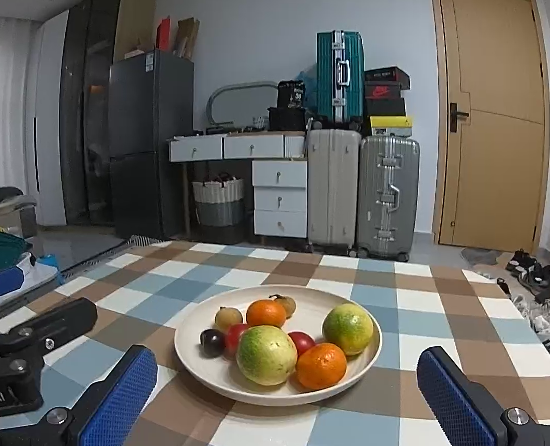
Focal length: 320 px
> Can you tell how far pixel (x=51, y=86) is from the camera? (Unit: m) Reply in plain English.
Pixel (x=51, y=86) lies at roughly 2.4 m from the camera.
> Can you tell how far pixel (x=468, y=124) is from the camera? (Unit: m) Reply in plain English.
Pixel (x=468, y=124) lies at roughly 1.9 m from the camera.
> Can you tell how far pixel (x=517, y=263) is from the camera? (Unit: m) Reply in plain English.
Pixel (x=517, y=263) lies at roughly 1.6 m from the camera.
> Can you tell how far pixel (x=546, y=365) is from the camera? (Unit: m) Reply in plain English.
Pixel (x=546, y=365) lies at roughly 0.2 m from the camera.
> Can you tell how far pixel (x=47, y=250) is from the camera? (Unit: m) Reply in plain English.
Pixel (x=47, y=250) lies at roughly 2.2 m from the camera.
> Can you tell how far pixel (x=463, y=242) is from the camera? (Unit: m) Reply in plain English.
Pixel (x=463, y=242) lies at roughly 2.1 m from the camera.
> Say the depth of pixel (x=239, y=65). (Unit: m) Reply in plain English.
The estimated depth of pixel (x=239, y=65) from the camera is 2.3 m.
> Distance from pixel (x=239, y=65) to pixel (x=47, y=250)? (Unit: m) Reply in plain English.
The real-world distance between pixel (x=47, y=250) and pixel (x=239, y=65) is approximately 2.2 m.
